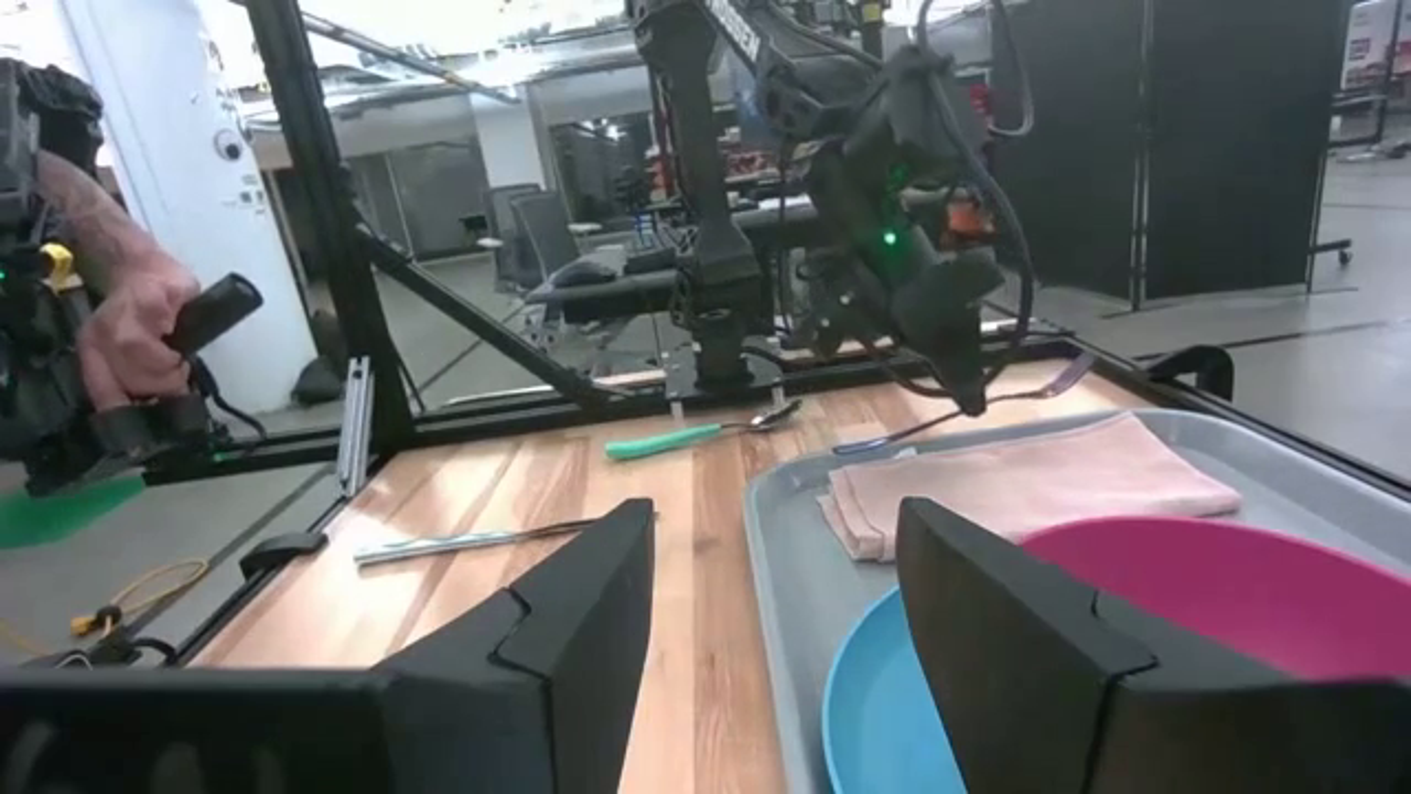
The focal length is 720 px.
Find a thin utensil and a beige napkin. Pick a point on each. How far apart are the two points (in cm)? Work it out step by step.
Thin utensil: at (1074, 371), depth ~ 67.6 cm
Beige napkin: at (1099, 470), depth ~ 49.0 cm
Gap across the image ~ 10.9 cm
Depth gap = 67.6 - 49.0 = 18.6 cm
Distance = sqrt(gap across the image**2 + depth gap**2) = sqrt(10.9**2 + 18.6**2) = 21.6 cm
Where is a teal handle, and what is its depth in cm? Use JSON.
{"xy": [625, 451], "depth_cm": 67.2}
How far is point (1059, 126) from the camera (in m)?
3.65
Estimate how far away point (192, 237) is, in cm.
341.5
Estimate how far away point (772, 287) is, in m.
0.74
